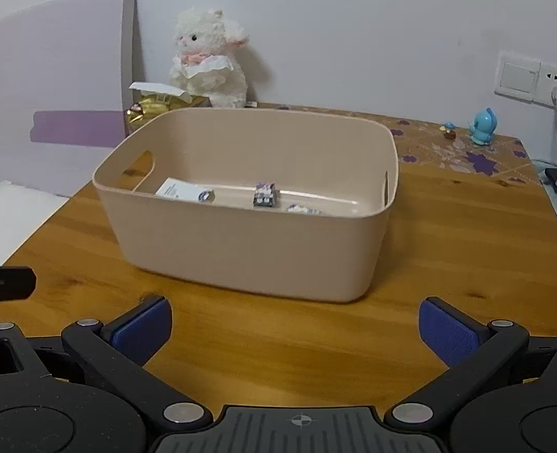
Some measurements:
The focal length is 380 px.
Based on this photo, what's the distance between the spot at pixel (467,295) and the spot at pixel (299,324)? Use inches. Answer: 7.2 in
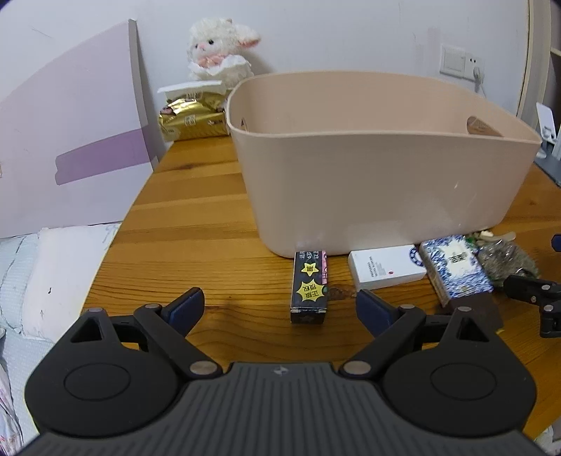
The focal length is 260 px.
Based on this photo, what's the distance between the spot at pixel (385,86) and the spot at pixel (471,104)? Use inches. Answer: 4.7 in
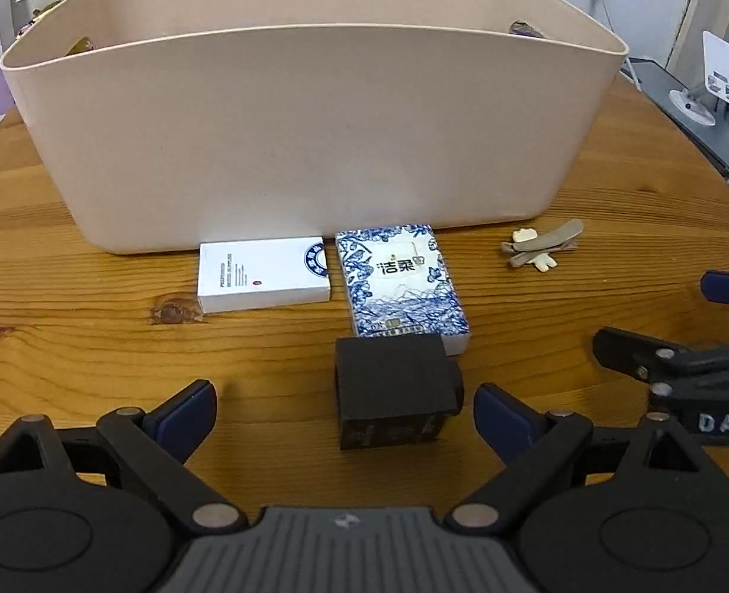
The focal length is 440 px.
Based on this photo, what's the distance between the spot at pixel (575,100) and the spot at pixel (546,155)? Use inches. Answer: 1.4 in
